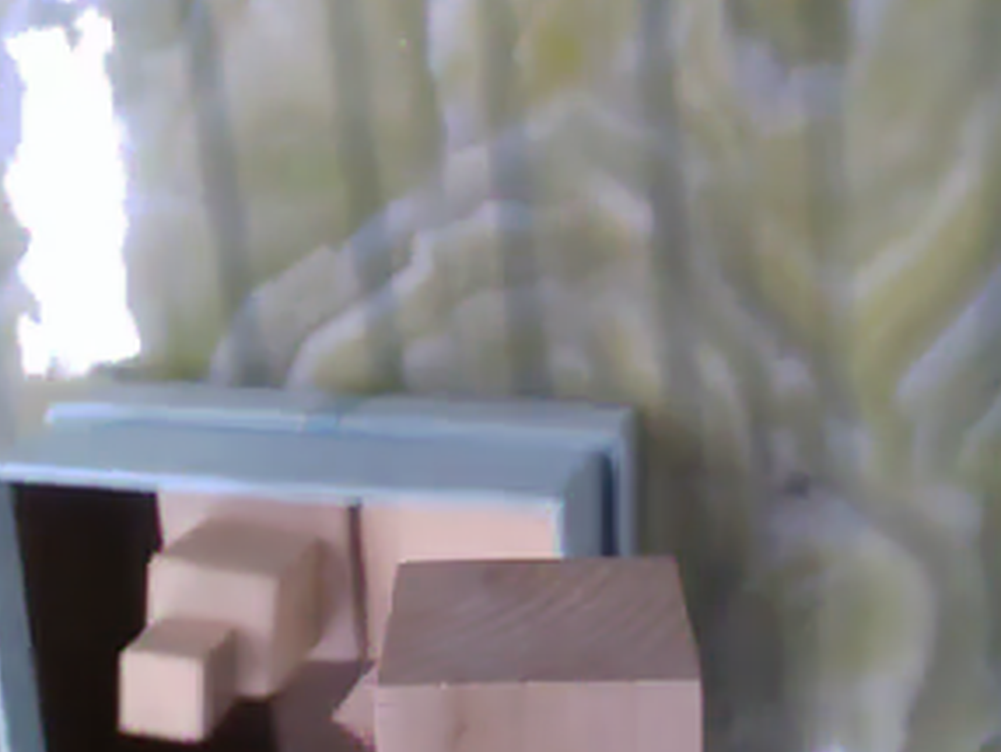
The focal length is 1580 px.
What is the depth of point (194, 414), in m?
0.408
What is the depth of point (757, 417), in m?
0.410
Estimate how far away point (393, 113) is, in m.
0.405
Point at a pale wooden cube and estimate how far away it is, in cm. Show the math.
Location: (176, 666)
Opposite edges: (176, 620), (176, 739)
Size in the image = 739 - 620 = 119 px
Real size: about 2.7 cm
Depth = focal length * real size / size in the image = 1580 * 2.7 / 119 = 35.8 cm
